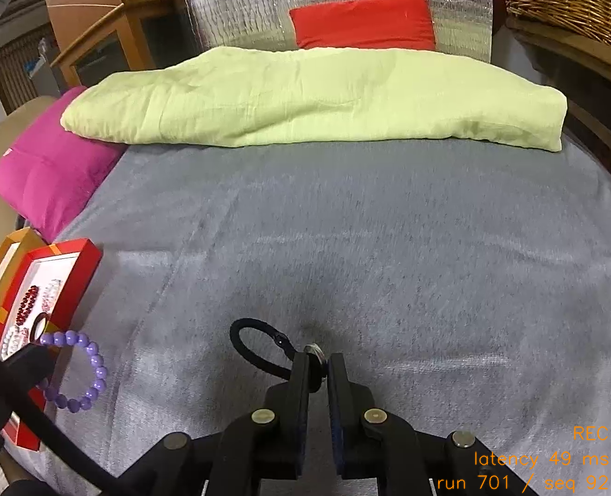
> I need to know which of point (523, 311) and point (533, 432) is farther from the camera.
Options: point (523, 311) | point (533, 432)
point (523, 311)
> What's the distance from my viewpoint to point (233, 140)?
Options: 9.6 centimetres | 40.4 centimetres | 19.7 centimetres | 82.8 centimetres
40.4 centimetres
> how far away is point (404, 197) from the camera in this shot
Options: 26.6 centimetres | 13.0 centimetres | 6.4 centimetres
26.6 centimetres
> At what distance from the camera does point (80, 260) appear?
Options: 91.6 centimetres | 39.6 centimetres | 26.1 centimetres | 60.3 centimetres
26.1 centimetres
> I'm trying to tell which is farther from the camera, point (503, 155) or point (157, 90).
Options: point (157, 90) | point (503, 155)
point (157, 90)
